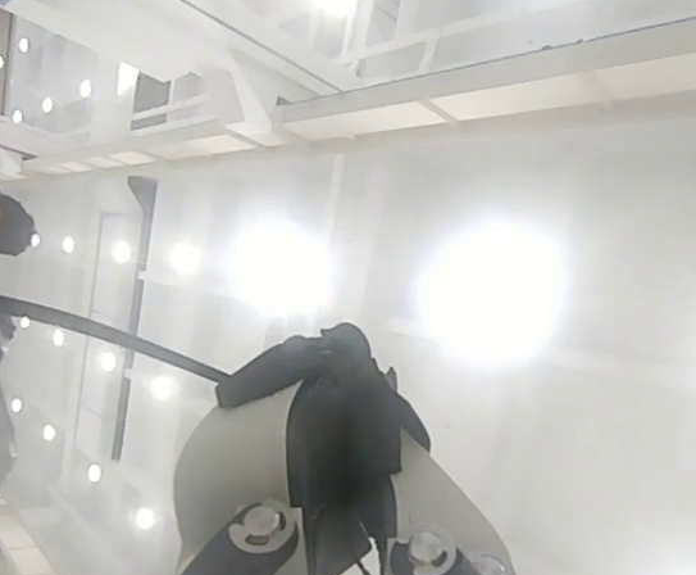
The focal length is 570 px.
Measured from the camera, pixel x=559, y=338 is 442.3 cm away.
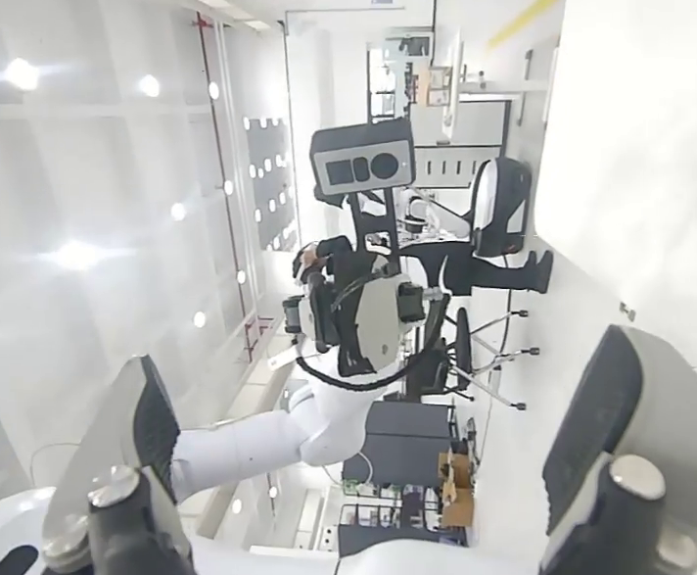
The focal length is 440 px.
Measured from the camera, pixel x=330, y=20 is 720.7 cm away.
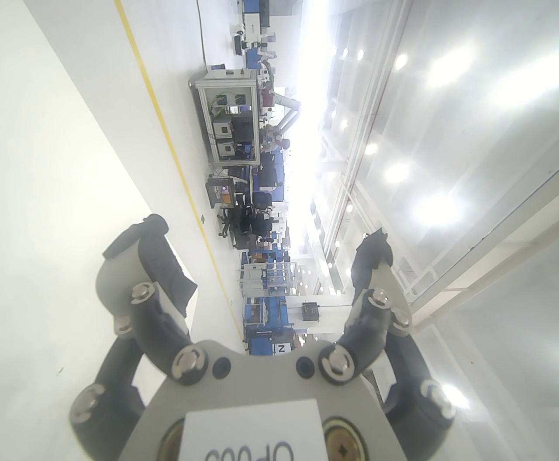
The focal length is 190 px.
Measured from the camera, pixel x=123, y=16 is 140.9 cm away.
